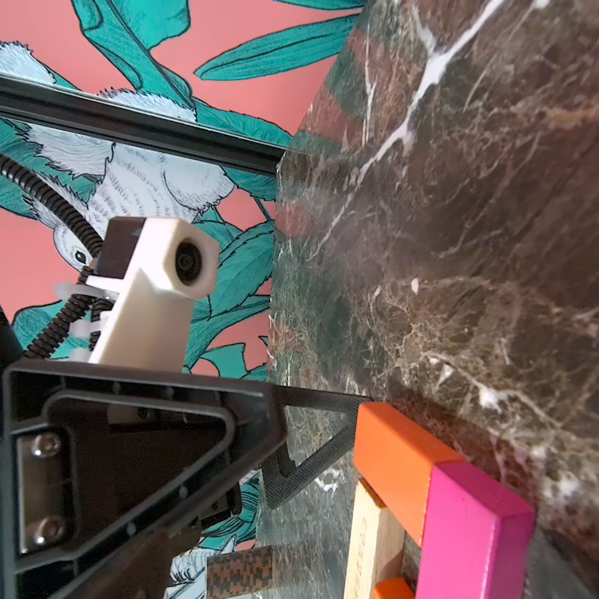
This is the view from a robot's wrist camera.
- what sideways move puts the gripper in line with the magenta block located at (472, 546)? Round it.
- Estimate: 0.03m to the right.
